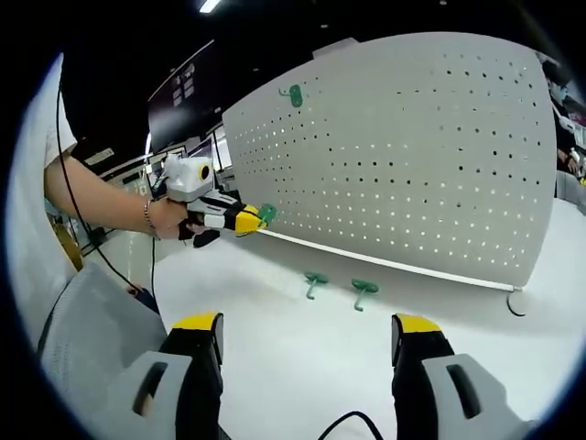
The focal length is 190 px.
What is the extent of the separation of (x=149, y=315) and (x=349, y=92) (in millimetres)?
530

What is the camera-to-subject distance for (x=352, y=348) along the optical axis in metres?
0.194

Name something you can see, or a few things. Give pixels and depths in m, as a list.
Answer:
- worktop (302, 339): 0.220 m

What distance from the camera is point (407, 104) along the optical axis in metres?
0.192

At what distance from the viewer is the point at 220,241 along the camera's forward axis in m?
0.561

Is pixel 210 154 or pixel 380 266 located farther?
pixel 210 154

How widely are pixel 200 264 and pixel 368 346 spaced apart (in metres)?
0.434

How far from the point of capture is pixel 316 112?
0.944 ft

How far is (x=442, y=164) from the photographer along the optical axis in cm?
19.8

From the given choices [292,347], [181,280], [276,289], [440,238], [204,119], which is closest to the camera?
[292,347]

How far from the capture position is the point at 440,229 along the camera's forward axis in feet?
0.767

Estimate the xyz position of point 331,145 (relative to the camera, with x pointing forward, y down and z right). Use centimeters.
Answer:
(30.0, -13.3, 4.5)

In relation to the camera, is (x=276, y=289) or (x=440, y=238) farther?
(x=276, y=289)

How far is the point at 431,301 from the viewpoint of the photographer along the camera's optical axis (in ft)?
0.733

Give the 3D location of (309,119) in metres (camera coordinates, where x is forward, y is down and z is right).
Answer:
(0.303, -0.186, 0.008)

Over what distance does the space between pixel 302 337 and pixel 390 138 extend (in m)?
0.295

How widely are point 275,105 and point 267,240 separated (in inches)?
13.09

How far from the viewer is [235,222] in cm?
28.0
